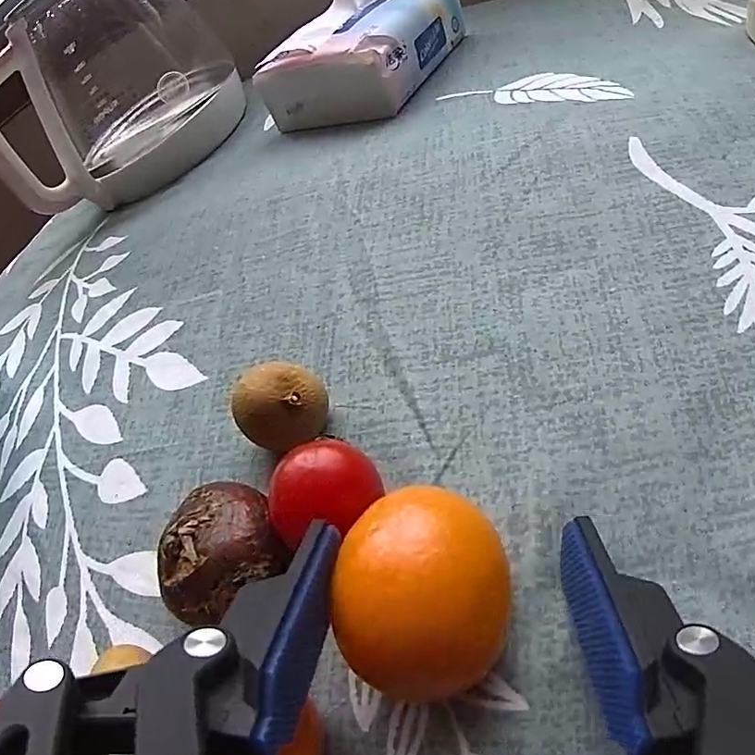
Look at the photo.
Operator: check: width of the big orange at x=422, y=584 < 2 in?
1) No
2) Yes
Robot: 2
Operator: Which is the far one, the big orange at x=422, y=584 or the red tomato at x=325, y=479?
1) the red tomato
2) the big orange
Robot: 1
